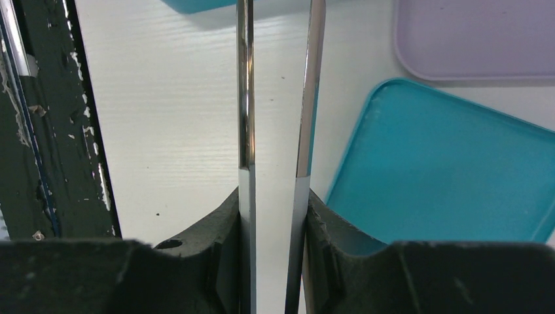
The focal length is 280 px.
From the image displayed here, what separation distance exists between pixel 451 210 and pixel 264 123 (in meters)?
0.181

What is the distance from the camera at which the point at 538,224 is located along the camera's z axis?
0.243m

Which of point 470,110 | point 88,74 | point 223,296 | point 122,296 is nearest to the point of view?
point 122,296

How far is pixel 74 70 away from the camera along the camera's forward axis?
0.820ft

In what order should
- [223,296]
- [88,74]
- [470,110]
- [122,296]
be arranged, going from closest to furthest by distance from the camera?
[122,296] → [223,296] → [470,110] → [88,74]

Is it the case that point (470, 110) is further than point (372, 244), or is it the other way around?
point (470, 110)

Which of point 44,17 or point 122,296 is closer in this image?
point 122,296

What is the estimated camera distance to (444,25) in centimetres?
21.8

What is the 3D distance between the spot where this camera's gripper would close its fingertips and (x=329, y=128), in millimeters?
113

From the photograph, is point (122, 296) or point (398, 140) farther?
point (398, 140)

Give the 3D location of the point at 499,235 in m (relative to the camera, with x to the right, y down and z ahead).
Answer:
(0.198, 0.068, 0.248)

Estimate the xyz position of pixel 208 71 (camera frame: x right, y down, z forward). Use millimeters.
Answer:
(-58, -74, 242)

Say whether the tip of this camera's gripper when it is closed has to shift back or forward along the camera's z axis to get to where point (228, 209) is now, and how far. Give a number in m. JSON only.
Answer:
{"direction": "back", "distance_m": 0.044}

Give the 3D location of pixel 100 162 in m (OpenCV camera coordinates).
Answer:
(-0.166, 0.004, 0.266)

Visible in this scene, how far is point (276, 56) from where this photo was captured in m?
0.235

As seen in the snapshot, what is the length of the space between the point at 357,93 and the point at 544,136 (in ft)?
0.510

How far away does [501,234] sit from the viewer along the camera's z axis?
0.814 feet

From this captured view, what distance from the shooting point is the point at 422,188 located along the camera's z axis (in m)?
0.245

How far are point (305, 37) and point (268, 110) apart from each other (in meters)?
0.067

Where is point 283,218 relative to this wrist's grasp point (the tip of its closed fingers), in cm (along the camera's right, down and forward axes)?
(0.9, 3.9, 11.4)

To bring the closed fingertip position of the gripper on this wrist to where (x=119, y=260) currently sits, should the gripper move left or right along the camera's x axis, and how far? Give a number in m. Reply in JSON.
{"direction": "left", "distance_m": 0.017}

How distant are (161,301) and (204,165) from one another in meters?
0.225

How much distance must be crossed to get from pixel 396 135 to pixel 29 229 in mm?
365

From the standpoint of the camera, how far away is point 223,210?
10.4 centimetres

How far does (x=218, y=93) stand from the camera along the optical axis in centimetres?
24.5

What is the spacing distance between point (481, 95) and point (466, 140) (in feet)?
0.125

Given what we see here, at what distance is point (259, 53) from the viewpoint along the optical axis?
236 mm
